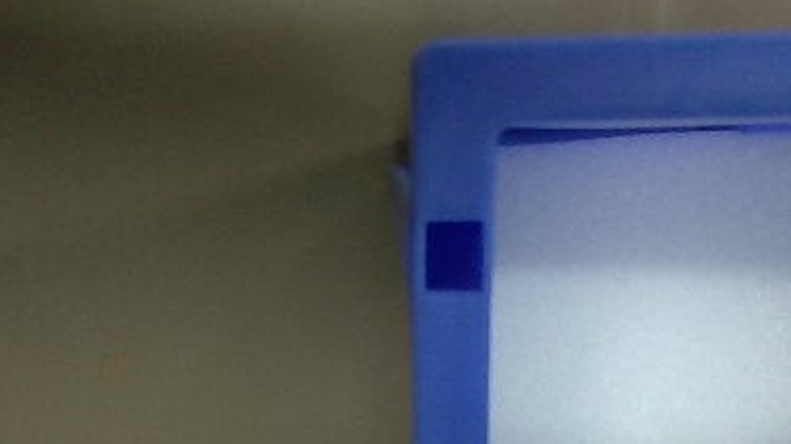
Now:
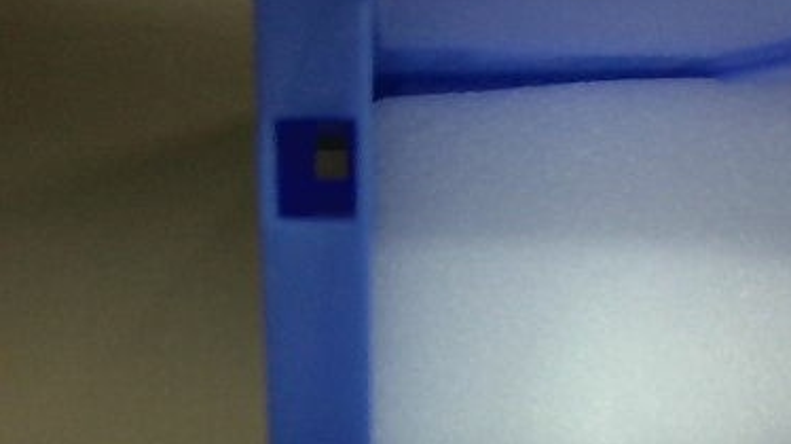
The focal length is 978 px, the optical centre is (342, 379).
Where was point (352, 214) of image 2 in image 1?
[478, 288]
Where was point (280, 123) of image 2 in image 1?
[430, 224]
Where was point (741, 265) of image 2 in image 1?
[757, 287]
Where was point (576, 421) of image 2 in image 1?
[617, 419]
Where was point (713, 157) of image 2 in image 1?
[734, 196]
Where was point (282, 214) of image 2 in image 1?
[428, 288]
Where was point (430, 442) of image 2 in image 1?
[493, 438]
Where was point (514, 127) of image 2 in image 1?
[566, 173]
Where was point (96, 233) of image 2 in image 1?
[206, 261]
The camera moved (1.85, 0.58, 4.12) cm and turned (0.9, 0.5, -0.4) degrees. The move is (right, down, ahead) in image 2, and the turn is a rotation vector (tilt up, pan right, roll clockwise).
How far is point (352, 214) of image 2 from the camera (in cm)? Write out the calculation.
In image 1: (478, 288)
Lens distortion: small
Corrected for the turn = (478, 288) rotated by (-0.9, -0.5, 0.4) degrees = (470, 304)
Shift in x = 470 − 352 = 118 px
Pixels from centre = 470 − 342 = 128 px
Depth = (focal length × move right − pixels from centre × move ahead) / shift = (978 × 1.85 − 128 × 4.12) / 118 = (1809.3 − 527.36) / 118 = 1281.94 / 118 = 10.9 cm
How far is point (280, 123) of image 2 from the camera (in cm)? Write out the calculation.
In image 1: (430, 224)
Lens distortion: small
Corrected for the turn = (430, 224) rotated by (-0.9, -0.5, 0.4) degrees = (422, 240)
Shift in x = 422 − 280 = 142 px
Pixels from centre = 422 − 342 = 80 px
Depth = (focal length × move right − pixels from centre × move ahead) / shift = (978 × 1.85 − 80 × 4.12) / 142 = (1809.3 − 329.6) / 142 = 1479.7 / 142 = 10.4 cm
